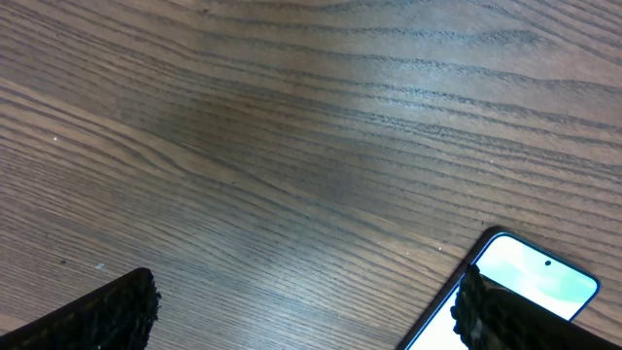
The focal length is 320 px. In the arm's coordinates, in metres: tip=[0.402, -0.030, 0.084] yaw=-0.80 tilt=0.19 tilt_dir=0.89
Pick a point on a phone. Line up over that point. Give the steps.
Phone: pixel (523, 267)
Spot straight below the gripper: (314, 193)
Error right in the picture: about 0.122 m
Error up in the picture: about -0.041 m
Picture right, in the arm's axes = (cos(yaw), sin(yaw)) = (cos(-0.80), sin(-0.80)) = (0.697, -0.717)
Picture up, in the arm's axes = (-sin(yaw), cos(yaw)) = (0.717, 0.697)
Move = error right * picture right + error up * picture up = 0.122 * (0.697, -0.717) + (-0.041) * (0.717, 0.697) = (0.056, -0.116) m
Goal = tip + move = (0.402, -0.030) + (0.056, -0.116) = (0.458, -0.146) m
Distance to move = sqrt(0.056^2 + (-0.116)^2) = 0.129 m
Lined up before the move (within 0.02 m)? 0.129 >= 0.02, so no
